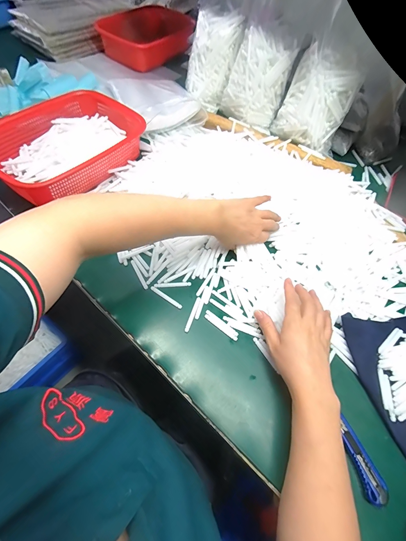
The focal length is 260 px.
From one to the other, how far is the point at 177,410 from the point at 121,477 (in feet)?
1.028

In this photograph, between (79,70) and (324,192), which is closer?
(324,192)

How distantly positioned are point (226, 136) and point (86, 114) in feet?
1.043

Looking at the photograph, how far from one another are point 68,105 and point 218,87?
0.348m

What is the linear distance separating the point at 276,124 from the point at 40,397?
70.5cm

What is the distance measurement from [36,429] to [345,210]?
58.2 centimetres

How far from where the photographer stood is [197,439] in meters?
0.484

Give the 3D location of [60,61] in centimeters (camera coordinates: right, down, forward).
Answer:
(-39.9, -58.5, 74.8)

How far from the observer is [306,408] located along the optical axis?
0.295m

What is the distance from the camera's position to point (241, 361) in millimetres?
373

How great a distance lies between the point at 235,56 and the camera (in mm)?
605

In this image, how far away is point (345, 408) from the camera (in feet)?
1.146

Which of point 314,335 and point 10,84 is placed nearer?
point 314,335

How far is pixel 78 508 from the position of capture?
17.5cm

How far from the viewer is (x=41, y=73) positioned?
685 millimetres

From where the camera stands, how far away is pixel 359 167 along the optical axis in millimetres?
628

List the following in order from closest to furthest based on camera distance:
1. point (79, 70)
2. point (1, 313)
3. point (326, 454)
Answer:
1. point (1, 313)
2. point (326, 454)
3. point (79, 70)

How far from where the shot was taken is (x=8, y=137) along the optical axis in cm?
51.0

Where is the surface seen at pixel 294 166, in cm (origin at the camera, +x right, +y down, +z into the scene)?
(19.9, -22.6, 58.2)

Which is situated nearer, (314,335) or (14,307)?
(14,307)

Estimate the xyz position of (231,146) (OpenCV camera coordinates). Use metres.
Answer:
(0.065, -0.282, 0.608)

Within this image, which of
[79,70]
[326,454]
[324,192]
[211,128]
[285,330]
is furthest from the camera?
[79,70]

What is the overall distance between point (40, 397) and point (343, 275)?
0.452 meters
